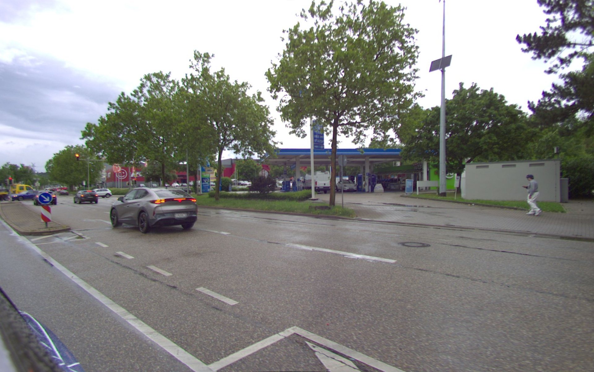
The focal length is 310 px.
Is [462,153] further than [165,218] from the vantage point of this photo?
Yes

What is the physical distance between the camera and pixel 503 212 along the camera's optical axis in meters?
15.2

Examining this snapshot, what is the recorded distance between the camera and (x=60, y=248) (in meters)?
8.28

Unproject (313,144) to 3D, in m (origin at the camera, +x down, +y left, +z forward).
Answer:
(-3.25, -1.74, 25.74)

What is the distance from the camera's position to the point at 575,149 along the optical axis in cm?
4256

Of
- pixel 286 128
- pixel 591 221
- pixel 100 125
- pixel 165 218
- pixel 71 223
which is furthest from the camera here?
pixel 100 125

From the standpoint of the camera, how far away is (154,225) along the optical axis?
32.6 ft

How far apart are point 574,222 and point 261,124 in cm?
2009

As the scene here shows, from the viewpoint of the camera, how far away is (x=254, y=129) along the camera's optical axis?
26.8m

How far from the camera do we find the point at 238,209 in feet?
72.5

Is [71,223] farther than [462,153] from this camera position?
No

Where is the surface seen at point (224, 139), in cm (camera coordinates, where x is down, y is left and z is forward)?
(-370, 567, 2574)

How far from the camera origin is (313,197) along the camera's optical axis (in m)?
25.6

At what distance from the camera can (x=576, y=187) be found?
22957mm

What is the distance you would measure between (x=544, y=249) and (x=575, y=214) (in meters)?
8.88

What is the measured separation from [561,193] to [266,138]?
853 inches

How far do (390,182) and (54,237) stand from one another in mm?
43185

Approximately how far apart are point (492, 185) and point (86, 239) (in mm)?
24252

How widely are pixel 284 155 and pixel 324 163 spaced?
54.8 feet

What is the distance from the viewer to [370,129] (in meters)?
17.7

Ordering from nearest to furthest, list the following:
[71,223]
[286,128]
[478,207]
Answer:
[71,223] < [478,207] < [286,128]

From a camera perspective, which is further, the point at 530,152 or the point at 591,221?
the point at 530,152

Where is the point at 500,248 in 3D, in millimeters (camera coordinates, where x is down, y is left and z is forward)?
(1502, -5047, 7487)
